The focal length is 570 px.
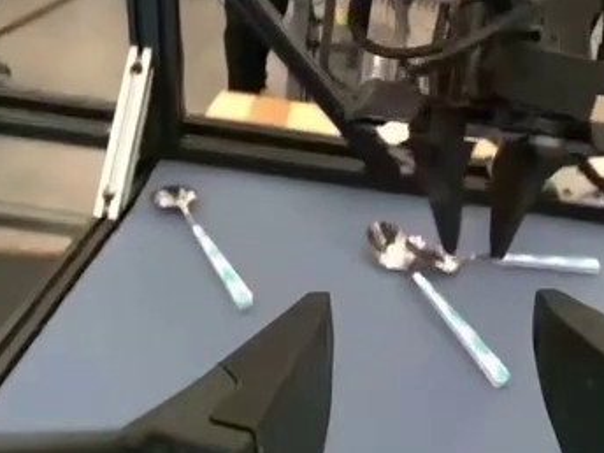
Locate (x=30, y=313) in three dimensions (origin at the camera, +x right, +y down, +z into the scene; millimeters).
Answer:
(-174, 56, 394)

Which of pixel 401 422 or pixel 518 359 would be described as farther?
pixel 518 359

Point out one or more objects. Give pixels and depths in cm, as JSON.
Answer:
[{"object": "spoon", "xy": [436, 292], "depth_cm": 43.7}]

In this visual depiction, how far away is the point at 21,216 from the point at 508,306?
5.553ft

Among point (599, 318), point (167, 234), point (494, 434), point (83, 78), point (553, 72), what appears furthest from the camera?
point (83, 78)

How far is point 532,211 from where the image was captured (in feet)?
1.793

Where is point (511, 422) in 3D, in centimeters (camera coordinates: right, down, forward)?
(12.9, 12.1, 34.0)

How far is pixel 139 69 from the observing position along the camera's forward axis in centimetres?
51.8

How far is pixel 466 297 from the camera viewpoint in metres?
0.436

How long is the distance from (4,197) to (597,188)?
1.808 metres

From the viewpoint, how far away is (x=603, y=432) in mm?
74

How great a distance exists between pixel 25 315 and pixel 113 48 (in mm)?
2943

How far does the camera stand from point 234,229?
0.489m

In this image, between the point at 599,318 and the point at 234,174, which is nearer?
the point at 599,318

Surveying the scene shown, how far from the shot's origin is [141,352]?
372mm

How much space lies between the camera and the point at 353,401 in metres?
0.349

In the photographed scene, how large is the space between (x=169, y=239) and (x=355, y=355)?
183mm

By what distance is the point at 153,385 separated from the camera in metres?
0.351
